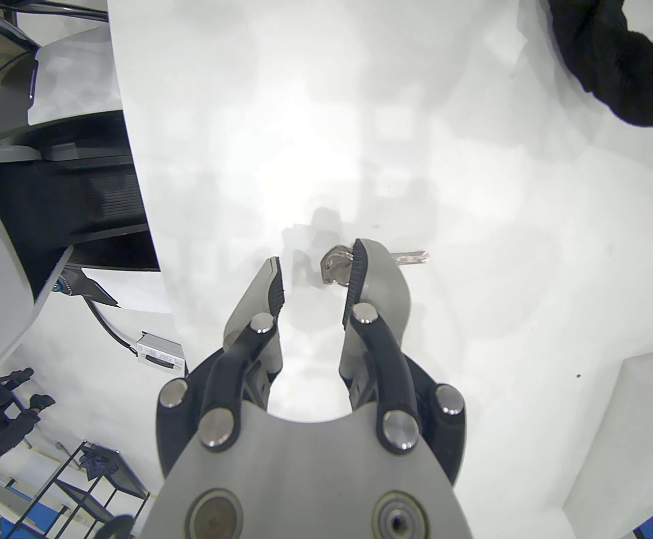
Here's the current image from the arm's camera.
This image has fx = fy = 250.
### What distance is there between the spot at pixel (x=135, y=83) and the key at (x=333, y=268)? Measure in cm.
~15.3cm

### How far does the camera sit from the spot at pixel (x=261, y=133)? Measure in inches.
~5.1in

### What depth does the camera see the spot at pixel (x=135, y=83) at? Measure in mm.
~127mm

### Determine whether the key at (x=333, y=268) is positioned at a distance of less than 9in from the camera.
yes

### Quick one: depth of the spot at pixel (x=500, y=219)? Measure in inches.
~5.1in

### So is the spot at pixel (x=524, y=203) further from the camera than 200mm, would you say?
no

